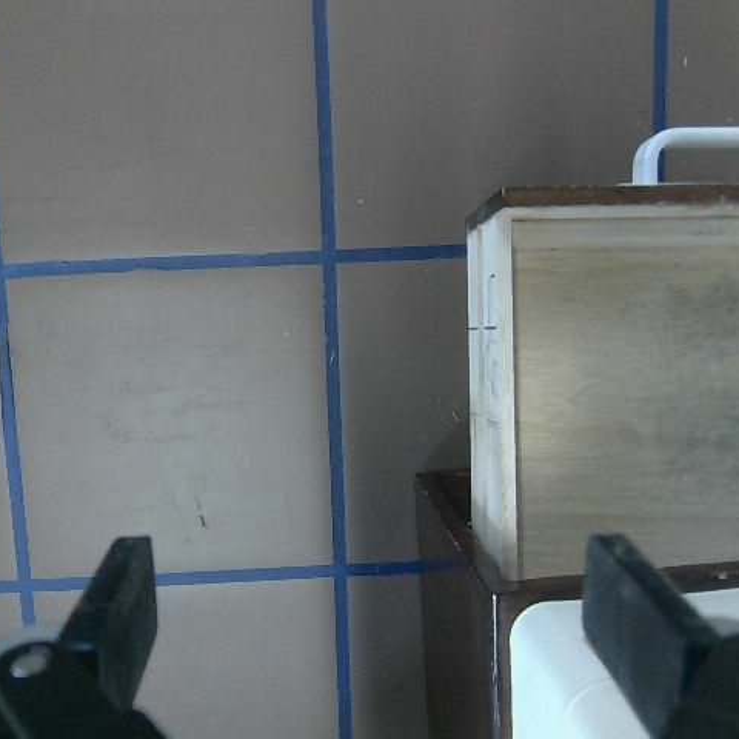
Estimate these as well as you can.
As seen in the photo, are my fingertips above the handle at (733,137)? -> No.
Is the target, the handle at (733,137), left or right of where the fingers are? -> For the handle at (733,137), it's right.
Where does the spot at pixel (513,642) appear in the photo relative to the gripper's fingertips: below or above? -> The spot at pixel (513,642) appears below the gripper's fingertips in the photo.
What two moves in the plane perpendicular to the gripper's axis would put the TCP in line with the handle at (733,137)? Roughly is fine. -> It's 20 cm right and 11 cm up in the gripper's frame.
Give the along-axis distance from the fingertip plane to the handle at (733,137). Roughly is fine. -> 24 cm in the pointing direction.
